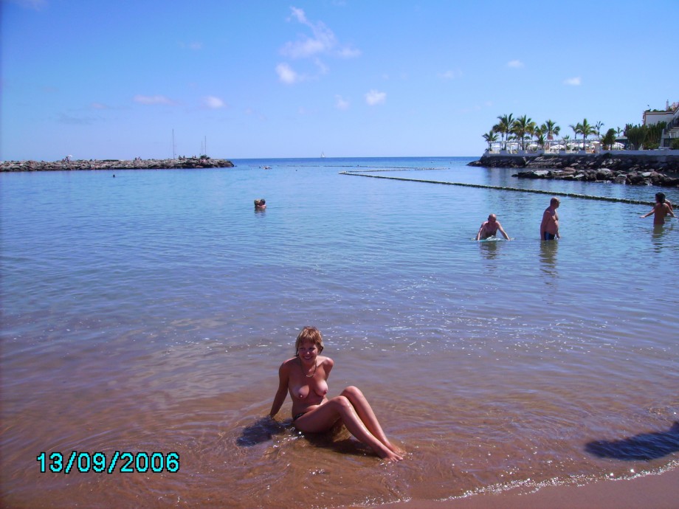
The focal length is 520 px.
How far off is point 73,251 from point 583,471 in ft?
42.1

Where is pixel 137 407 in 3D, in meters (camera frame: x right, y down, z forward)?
(-1.92, 1.46, 4.96)

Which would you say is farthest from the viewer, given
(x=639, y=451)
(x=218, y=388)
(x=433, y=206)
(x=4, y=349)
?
(x=433, y=206)

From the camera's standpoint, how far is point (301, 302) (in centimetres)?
830

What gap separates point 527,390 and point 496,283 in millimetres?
4412

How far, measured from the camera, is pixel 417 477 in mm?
3799

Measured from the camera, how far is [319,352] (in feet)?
14.5

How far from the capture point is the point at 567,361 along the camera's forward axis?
5.79 m

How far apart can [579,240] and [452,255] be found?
4595 millimetres

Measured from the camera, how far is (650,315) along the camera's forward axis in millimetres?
7293

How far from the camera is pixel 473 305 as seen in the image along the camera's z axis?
7941 mm

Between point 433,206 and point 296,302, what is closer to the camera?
point 296,302

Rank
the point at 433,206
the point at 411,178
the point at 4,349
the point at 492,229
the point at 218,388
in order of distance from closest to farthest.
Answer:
the point at 218,388
the point at 4,349
the point at 492,229
the point at 433,206
the point at 411,178

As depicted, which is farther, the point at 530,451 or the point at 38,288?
the point at 38,288

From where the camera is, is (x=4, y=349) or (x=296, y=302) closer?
(x=4, y=349)

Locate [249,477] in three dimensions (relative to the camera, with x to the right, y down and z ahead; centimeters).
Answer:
(-67, 166, 387)

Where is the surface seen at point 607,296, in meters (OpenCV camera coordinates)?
(4.30, 0.67, 8.35)

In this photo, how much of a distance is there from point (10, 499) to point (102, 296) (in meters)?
5.46

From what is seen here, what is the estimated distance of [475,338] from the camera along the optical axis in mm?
6543

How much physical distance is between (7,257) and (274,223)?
9.08 meters

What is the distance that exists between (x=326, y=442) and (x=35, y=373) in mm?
3514

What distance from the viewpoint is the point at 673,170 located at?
43750 mm

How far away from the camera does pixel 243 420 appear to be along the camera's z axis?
4.73 meters
